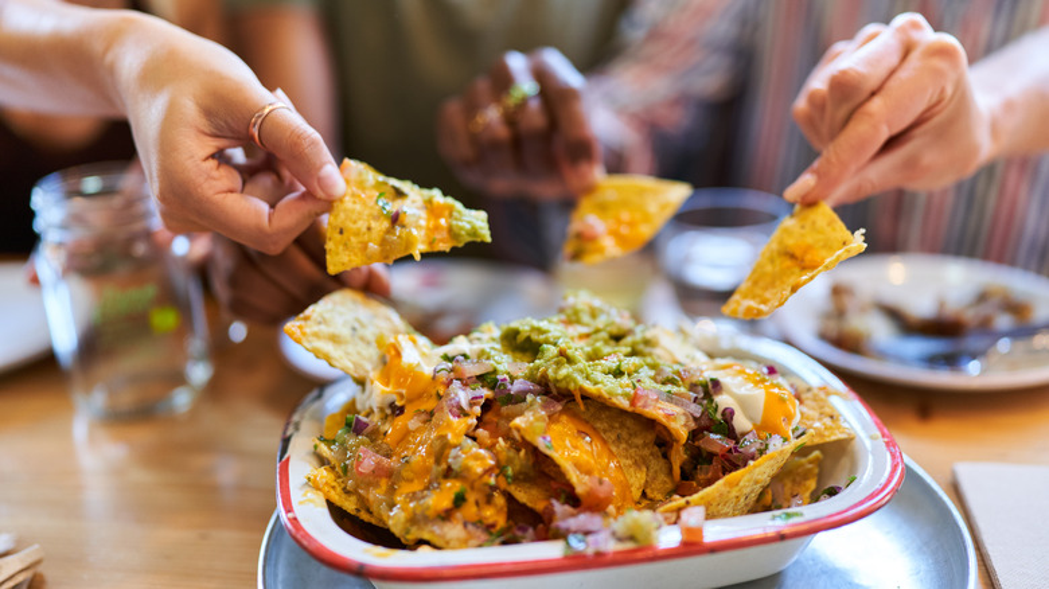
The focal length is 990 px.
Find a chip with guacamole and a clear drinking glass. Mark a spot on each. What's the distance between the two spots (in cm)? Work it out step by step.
Chip with guacamole: at (394, 221), depth ≈ 38.2 cm
Clear drinking glass: at (117, 295), depth ≈ 49.3 cm
Difference across the image ≈ 15.4 cm
Depth difference = 49.3 - 38.2 = 11.1 cm
Total distance = √(difference across the image² + depth difference²) = √(15.4² + 11.1²) = 19.0 cm
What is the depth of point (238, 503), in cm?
41.5
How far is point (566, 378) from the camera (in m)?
0.340
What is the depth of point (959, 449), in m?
0.441
